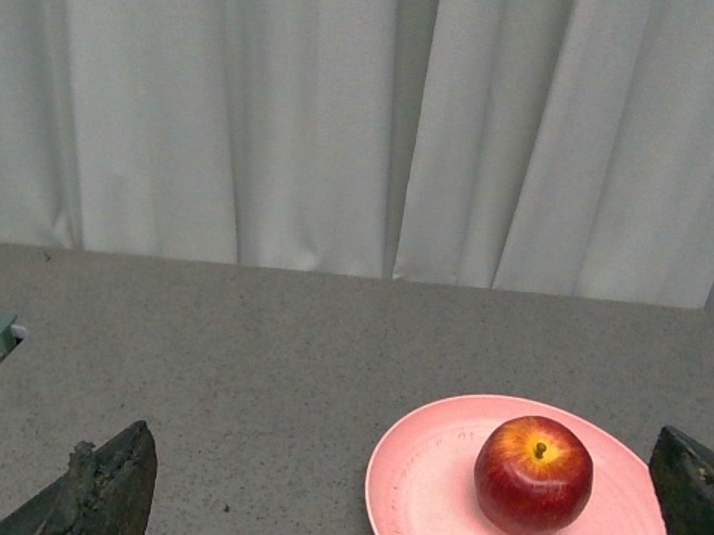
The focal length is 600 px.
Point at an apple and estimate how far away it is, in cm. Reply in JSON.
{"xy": [534, 467], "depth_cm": 39.2}
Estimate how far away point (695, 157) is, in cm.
63.6
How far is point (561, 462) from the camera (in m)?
0.392
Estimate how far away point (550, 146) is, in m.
0.625
